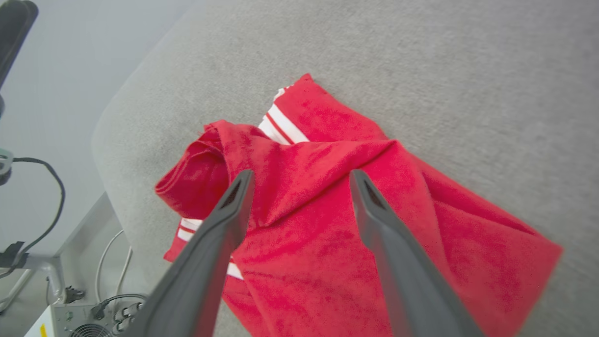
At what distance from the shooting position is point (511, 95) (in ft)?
0.503

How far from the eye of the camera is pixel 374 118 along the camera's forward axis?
0.187 meters

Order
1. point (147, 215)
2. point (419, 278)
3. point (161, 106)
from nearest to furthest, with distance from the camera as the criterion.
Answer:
1. point (419, 278)
2. point (147, 215)
3. point (161, 106)

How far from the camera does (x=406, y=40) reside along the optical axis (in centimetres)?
20.7

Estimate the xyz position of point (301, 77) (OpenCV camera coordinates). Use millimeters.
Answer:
(2, -86, 224)

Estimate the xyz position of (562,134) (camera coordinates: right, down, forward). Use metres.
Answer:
(0.155, -0.020, 0.133)

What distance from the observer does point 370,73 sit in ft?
0.680

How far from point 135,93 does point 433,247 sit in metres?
0.489

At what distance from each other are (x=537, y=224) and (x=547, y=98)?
83 mm

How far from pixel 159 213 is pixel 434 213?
0.275 meters

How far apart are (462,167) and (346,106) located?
98 millimetres

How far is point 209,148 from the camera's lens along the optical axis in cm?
16.9

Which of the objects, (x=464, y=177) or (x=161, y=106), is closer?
(x=464, y=177)

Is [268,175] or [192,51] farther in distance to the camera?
[192,51]

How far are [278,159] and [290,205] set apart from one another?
37 mm

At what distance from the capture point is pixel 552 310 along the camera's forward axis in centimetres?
10.8

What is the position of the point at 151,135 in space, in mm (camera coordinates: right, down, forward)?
(-205, -46, 327)

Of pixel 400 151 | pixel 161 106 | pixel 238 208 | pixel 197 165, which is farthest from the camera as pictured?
pixel 161 106

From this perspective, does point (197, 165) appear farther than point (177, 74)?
No

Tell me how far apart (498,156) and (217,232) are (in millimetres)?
163

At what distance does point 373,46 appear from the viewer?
0.220 m

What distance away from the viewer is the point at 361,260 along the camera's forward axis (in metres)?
0.128

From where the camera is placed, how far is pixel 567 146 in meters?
0.130
